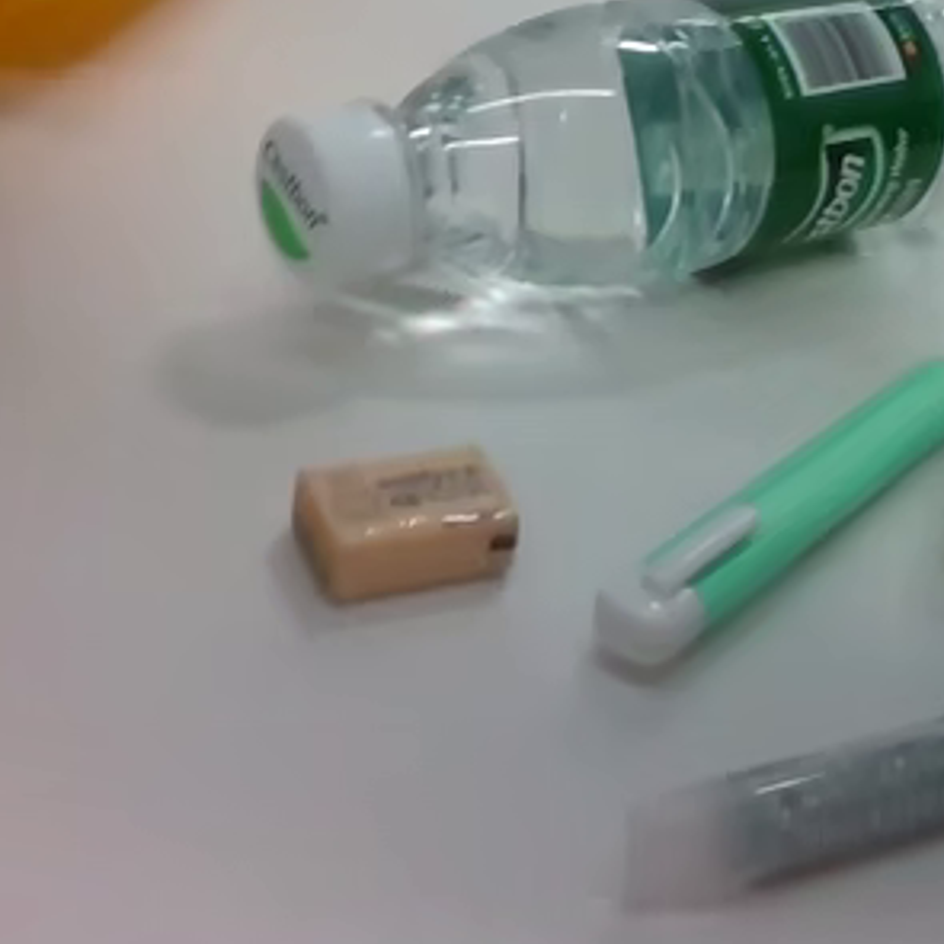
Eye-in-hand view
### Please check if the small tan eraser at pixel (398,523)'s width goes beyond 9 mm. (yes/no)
yes

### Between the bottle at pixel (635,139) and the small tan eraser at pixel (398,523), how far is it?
101 mm

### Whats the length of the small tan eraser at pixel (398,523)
35 mm

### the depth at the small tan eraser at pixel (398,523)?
317 mm

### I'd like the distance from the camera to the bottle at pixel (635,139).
384 mm

